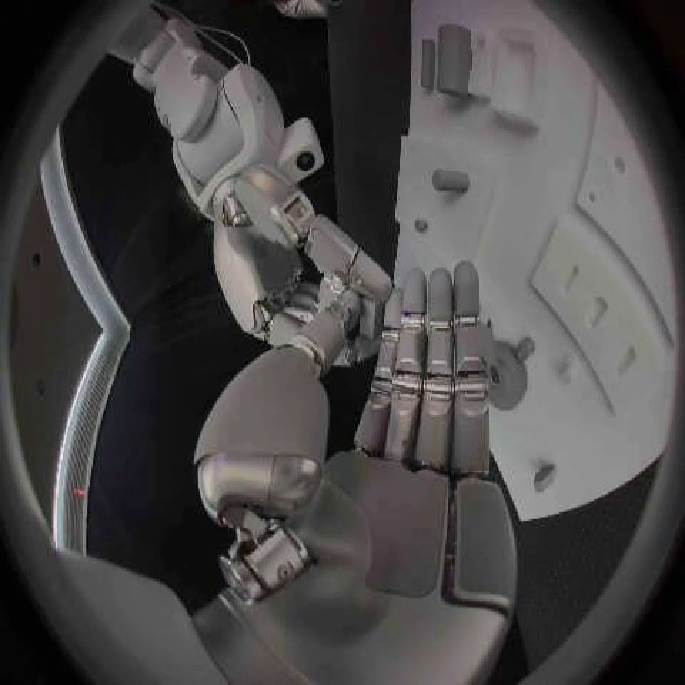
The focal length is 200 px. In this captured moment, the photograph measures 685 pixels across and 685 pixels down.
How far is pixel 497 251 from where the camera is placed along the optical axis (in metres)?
0.14

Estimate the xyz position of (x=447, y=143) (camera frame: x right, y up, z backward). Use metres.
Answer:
(0.109, 0.172, -0.153)

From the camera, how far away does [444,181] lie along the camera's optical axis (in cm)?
13.4

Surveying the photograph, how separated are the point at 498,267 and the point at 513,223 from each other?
0.124 ft

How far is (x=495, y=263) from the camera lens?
0.15 m

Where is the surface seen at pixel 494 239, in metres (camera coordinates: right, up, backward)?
(0.139, 0.078, -0.144)

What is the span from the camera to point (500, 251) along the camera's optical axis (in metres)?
0.14

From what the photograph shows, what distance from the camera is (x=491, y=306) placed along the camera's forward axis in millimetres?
170

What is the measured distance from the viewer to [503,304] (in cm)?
15.5

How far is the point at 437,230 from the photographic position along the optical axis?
0.21 metres

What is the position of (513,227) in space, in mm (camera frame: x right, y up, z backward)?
(143, 80, -121)

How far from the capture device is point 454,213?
0.17 meters

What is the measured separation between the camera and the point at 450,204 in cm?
17.2
